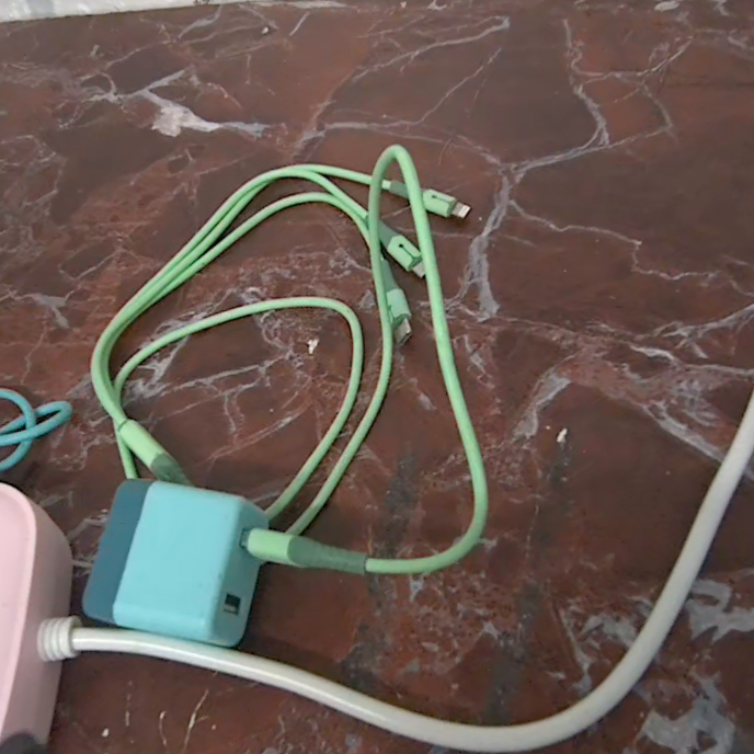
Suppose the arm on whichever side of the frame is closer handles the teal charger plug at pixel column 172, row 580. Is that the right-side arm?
no
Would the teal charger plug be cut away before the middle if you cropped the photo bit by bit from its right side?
no
